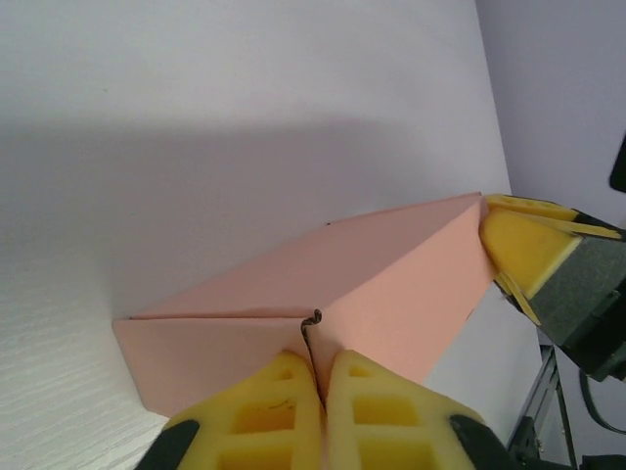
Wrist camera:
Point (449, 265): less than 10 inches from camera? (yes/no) Yes.
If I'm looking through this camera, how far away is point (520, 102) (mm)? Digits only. 636
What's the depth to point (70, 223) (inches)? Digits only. 5.5
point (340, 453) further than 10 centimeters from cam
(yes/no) No.
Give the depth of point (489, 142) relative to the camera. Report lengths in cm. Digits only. 58.7
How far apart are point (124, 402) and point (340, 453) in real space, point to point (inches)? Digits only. 4.7
